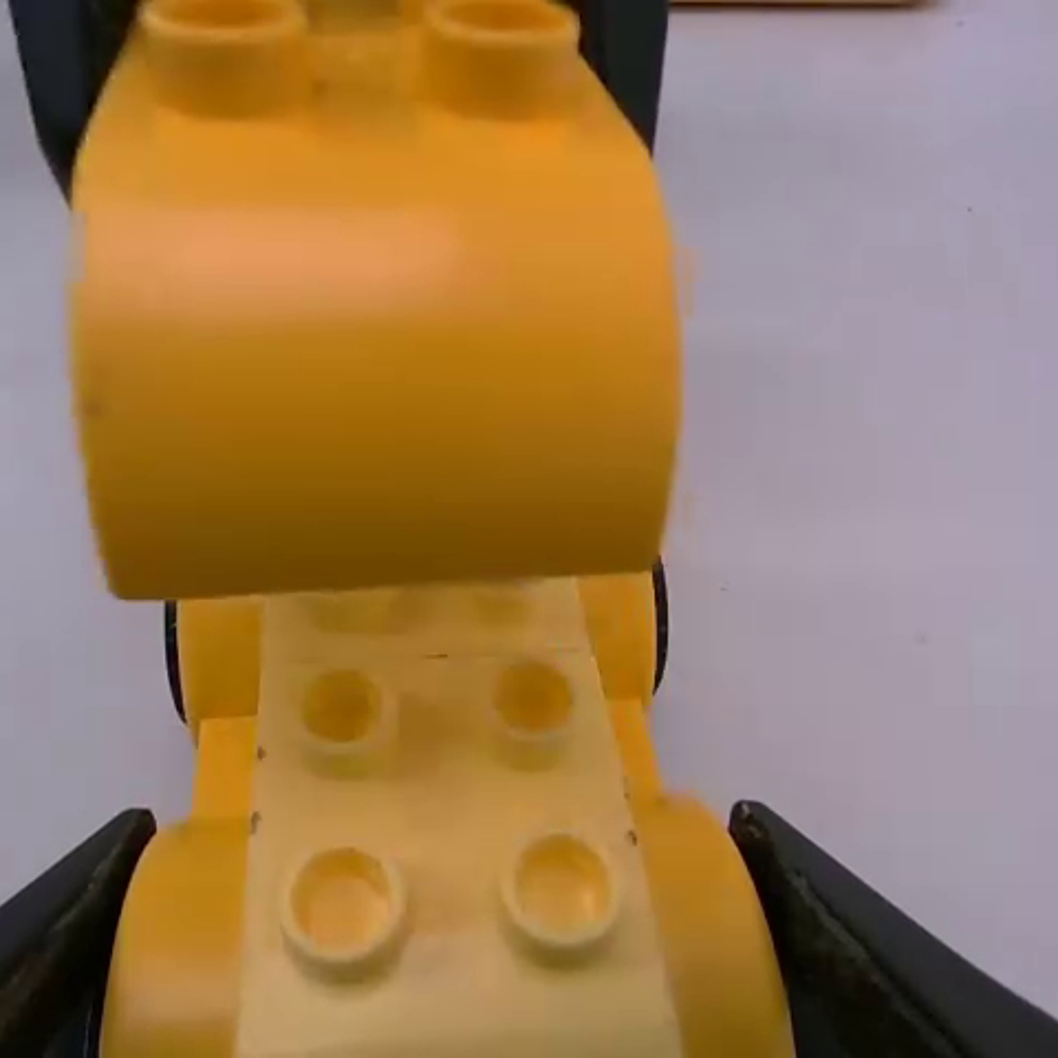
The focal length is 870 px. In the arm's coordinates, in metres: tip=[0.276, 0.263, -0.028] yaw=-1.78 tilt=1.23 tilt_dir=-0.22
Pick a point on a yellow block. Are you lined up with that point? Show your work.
Yellow block: at (378, 331)
Going straight down, the gripper lands at: (447, 855)
Offset right in the image ≈ -0.005 m
Offset up in the image ≈ -0.001 m
Image right, in the arm's axes = (cos(yaw), sin(yaw)) = (cos(-1.78), sin(-1.78)) = (-0.208, -0.978)
Image up, in the arm's axes = (-sin(yaw), cos(yaw)) = (0.978, -0.208)
Move = offset right × image right + offset up × image up = -0.005 × (-0.208, -0.978) + (-0.001) × (0.978, -0.208) = (0.000, 0.005) m
Target = tip + move = (0.276, 0.263) + (0.000, 0.005) = (0.276, 0.268) m
Distance to move = √(0.000² + 0.005²) = 0.005 m
Lined up (within 0.02 m)? 0.005 < 0.02, so yes
